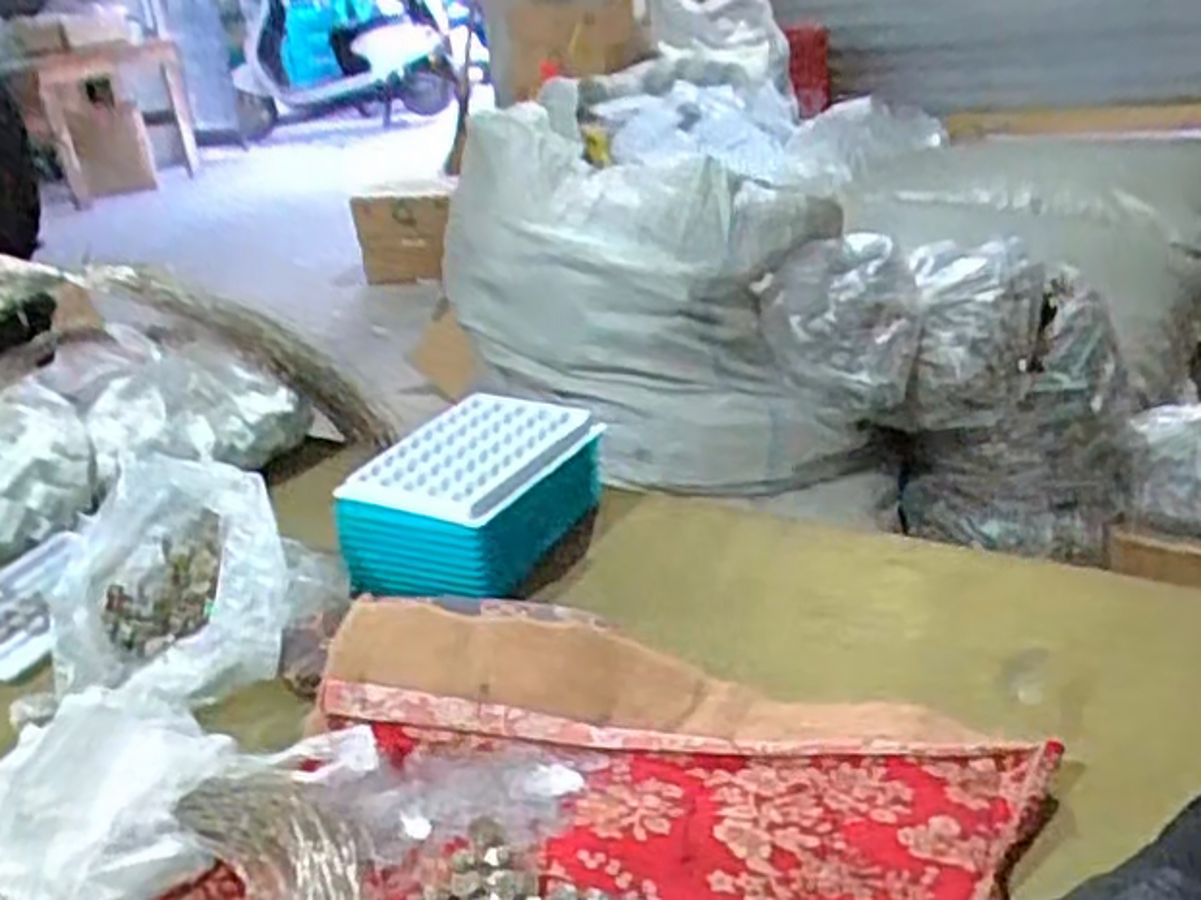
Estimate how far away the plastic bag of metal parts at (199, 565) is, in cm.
55.1
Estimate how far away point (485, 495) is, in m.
0.60
